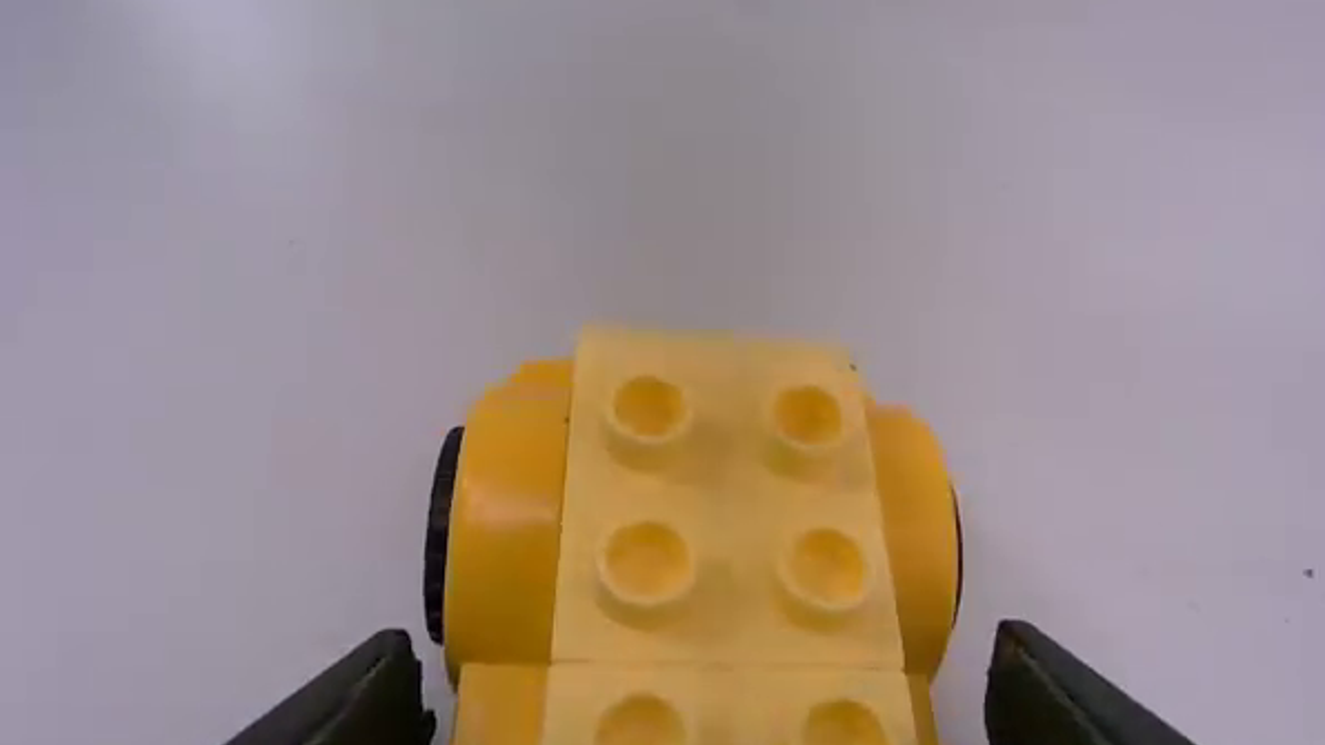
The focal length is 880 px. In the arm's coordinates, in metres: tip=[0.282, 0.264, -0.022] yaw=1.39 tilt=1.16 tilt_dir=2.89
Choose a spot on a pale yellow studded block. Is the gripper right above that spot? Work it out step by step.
Pale yellow studded block: pixel (721, 525)
Where the gripper would land: (707, 677)
Offset right in the picture: about -0.002 m
Offset up in the picture: about 0.005 m
Picture right, in the arm's axes = (cos(yaw), sin(yaw)) = (cos(1.39), sin(1.39)) = (0.180, 0.984)
Picture up, in the arm's axes = (-sin(yaw), cos(yaw)) = (-0.984, 0.180)
Move = offset right * picture right + offset up * picture up = -0.002 * (0.180, 0.984) + 0.005 * (-0.984, 0.180) = (-0.005, -0.001) m
Goal = tip + move = (0.282, 0.264) + (-0.005, -0.001) = (0.277, 0.263) m
Distance to move = sqrt((-0.005)^2 + (-0.001)^2) = 0.005 m
Lined up (within 0.02 m)? 0.005 < 0.02, so yes
